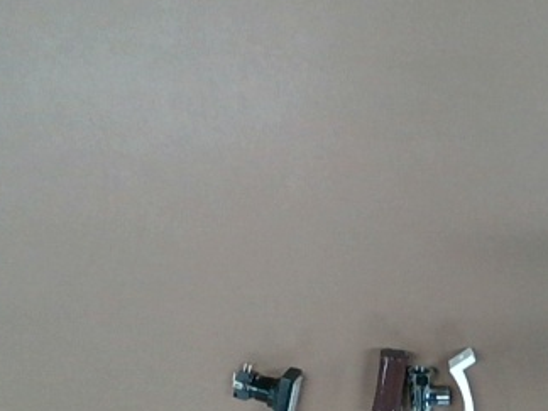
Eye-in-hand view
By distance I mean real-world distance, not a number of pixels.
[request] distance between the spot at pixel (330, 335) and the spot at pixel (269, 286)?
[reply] 7.6 cm
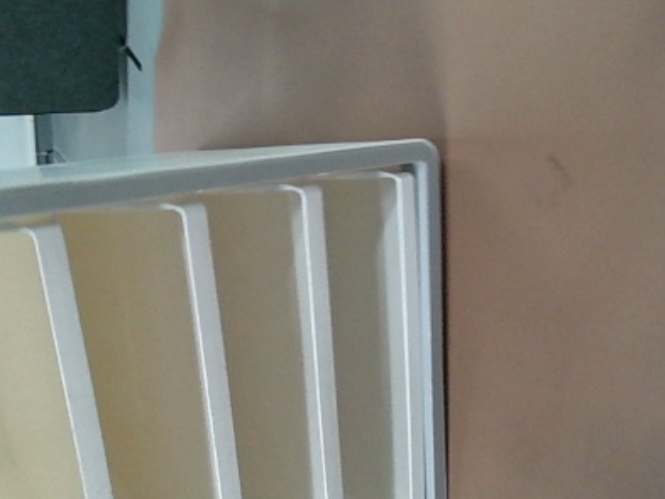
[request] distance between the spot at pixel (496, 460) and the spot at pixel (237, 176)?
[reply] 23.0 cm
